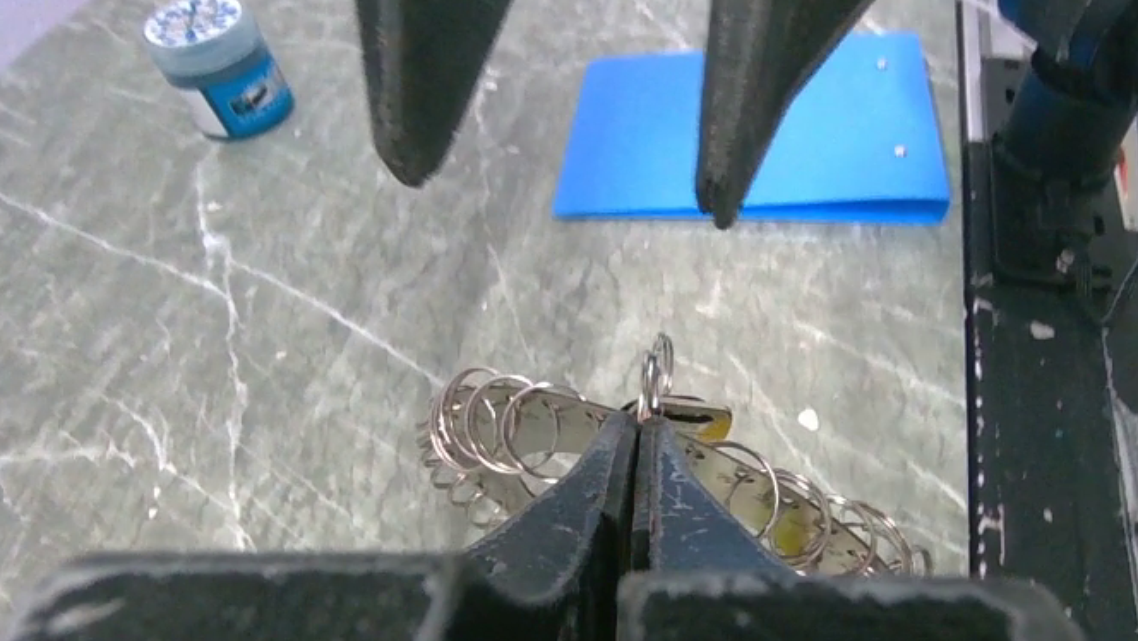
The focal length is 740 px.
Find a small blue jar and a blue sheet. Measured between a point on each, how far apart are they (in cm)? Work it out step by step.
Small blue jar: at (213, 60), depth ≈ 45.2 cm
Blue sheet: at (854, 168), depth ≈ 42.5 cm
Gap across the image ≈ 39.5 cm
Depth gap = 45.2 − 42.5 = 2.7 cm
Total distance = √(gap across the image² + depth gap²) = √(39.5² + 2.7²) = 39.6 cm
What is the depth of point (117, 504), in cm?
33.8
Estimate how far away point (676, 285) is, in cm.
40.2
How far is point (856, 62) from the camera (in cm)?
48.4
